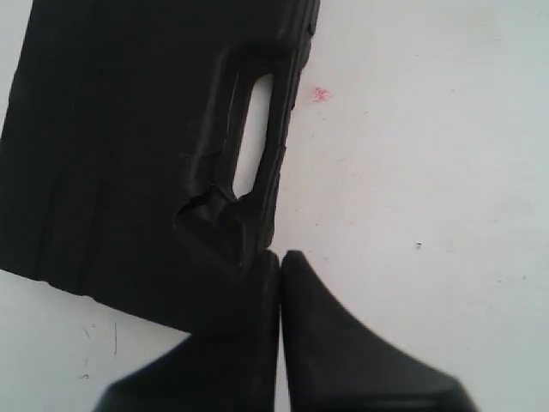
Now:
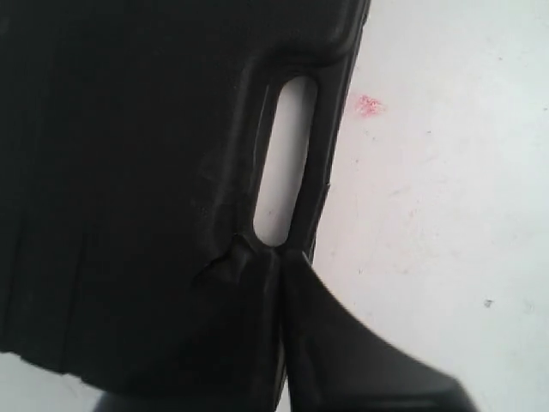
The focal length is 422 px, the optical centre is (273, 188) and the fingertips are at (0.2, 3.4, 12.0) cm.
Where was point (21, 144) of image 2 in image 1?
[58, 116]
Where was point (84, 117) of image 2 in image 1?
[104, 94]
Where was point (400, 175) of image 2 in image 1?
[345, 146]
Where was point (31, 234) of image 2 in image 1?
[62, 184]
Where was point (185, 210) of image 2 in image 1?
[174, 161]
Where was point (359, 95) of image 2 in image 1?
[313, 87]
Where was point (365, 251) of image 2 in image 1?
[320, 207]
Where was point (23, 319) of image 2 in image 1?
[53, 253]
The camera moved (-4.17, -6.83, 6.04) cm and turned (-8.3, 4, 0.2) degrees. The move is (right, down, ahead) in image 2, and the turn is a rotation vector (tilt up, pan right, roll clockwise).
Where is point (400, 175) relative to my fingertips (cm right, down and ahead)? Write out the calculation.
Match in image 1: (345, 146)
Lens distortion: small
Without the rotation = (345, 146) rotated by (8.3, -4, -0.2) degrees = (316, 83)
Parallax in y = 83 - 175 = -92 px
Pixels from centre = 83 - 188 = -105 px
Depth = (focal length · move down - pixels from centre · move ahead) / parallax = (422 · (-6.83) - (-105) · 6.04) / (-92) = (-2882.26 - (-634.2)) / (-92) = -2248.06 / (-92) = 24.4 cm
Right of the camera = (x - centre x) · depth / focal length = (400 - 273) · 24.4 / 422 = 7.3 cm
Down from the camera = (y - centre y) · depth / focal length = (175 - 188) · 24.4 / 422 = -0.8 cm
From the fingertips = (right, down, depth) - fingertips = (7.3, -0.8, 24.4) - (0.2, 3.4, 12.0) = (7.1, -4.2, 12.4) cm
Between the fingers? no
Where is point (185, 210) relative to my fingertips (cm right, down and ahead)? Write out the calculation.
Match in image 1: (174, 161)
Lens distortion: small
Without the rotation = (174, 161) rotated by (8.3, -4, -0.2) degrees = (140, 98)
Parallax in y = 98 - 210 = -112 px
Pixels from centre = 98 - 188 = -90 px
Depth = (focal length · move down - pixels from centre · move ahead) / parallax = (422 · (-6.83) - (-90) · 6.04) / (-112) = (-2882.26 - (-543.6)) / (-112) = -2338.66 / (-112) = 20.9 cm
Right of the camera = (x - centre x) · depth / focal length = (185 - 273) · 20.9 / 422 = -4.4 cm
Down from the camera = (y - centre y) · depth / focal length = (210 - 188) · 20.9 / 422 = 1.1 cm
From the fingertips = (right, down, depth) - fingertips = (-4.4, 1.1, 20.9) - (0.2, 3.4, 12.0) = (-4.6, -2.3, 8.9) cm
Between the fingers? no
